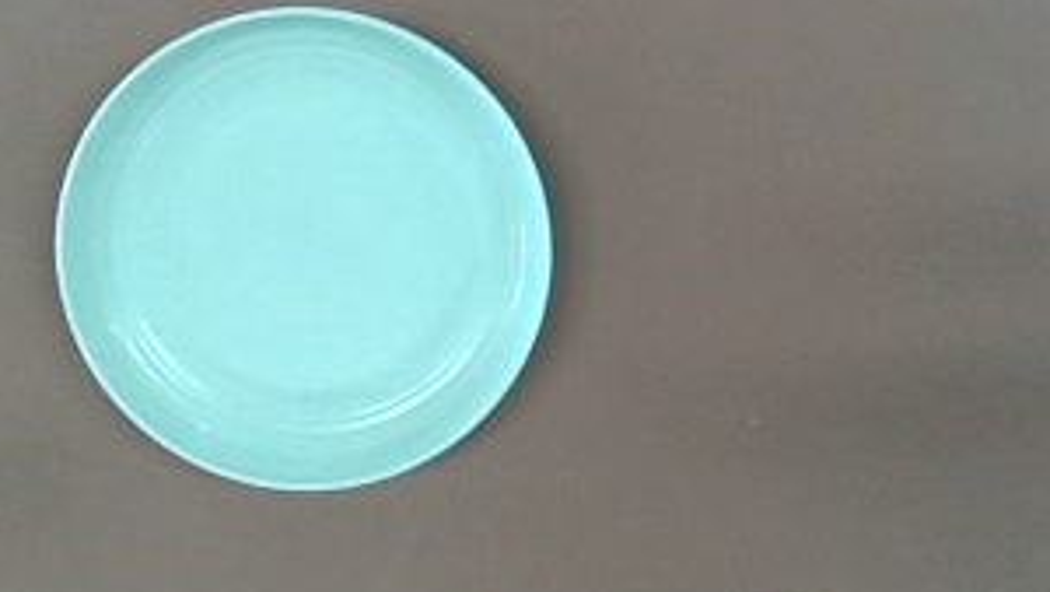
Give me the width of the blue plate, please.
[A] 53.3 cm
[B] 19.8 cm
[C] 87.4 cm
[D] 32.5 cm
[B]
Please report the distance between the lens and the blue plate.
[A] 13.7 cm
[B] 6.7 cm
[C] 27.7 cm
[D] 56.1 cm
[D]
